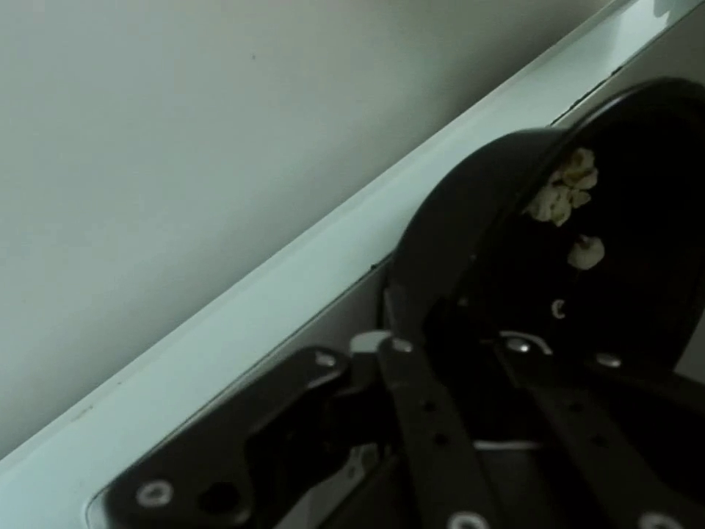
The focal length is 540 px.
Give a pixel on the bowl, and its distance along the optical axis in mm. x=656, y=243, 242 millimeters
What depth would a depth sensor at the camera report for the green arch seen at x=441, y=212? I can't find the green arch in this picture.
